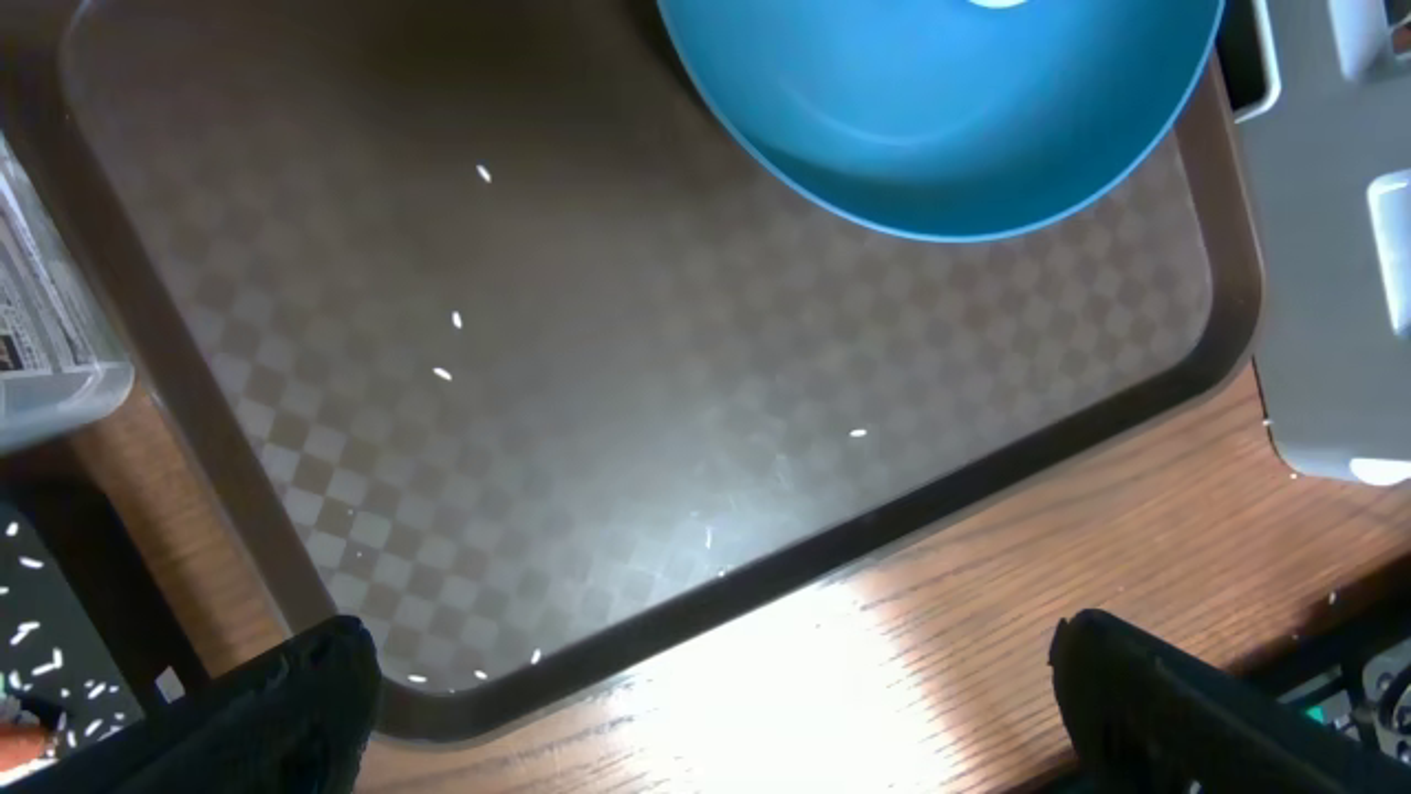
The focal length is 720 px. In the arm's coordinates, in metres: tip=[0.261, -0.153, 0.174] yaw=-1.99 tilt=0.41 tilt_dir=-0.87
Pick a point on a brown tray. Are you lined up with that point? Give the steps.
Brown tray: pixel (576, 393)
Going straight down, the gripper lands at: (619, 444)
Offset right in the image ≈ -0.017 m
Offset up in the image ≈ 0.020 m
Image right, in the arm's axes = (cos(yaw), sin(yaw)) = (cos(-1.99), sin(-1.99)) = (-0.407, -0.913)
Image up, in the arm's axes = (-sin(yaw), cos(yaw)) = (0.913, -0.407)
Move = offset right × image right + offset up × image up = -0.017 × (-0.407, -0.913) + 0.020 × (0.913, -0.407) = (0.025, 0.007) m
New position = tip + move = (0.261, -0.153) + (0.025, 0.007) = (0.286, -0.146) m
Length of the move = √(0.025² + 0.007²) = 0.026 m
Lined up (within 0.02 m)? 0.026 ≥ 0.02, so no
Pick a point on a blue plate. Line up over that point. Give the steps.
Blue plate: pixel (953, 117)
Going straight down, the gripper lands at: (619, 444)
Offset right in the image ≈ 0.130 m
Offset up in the image ≈ 0.128 m
Image right, in the arm's axes = (cos(yaw), sin(yaw)) = (cos(-1.99), sin(-1.99)) = (-0.407, -0.913)
Image up, in the arm's axes = (-sin(yaw), cos(yaw)) = (0.913, -0.407)
Move = offset right × image right + offset up × image up = 0.130 × (-0.407, -0.913) + 0.128 × (0.913, -0.407) = (0.064, -0.171) m
New position = tip + move = (0.261, -0.153) + (0.064, -0.171) = (0.325, -0.324) m
Length of the move = √(0.064² + (-0.171)²) = 0.183 m
Lined up already (within 0.02 m)? 0.183 ≥ 0.02, so no
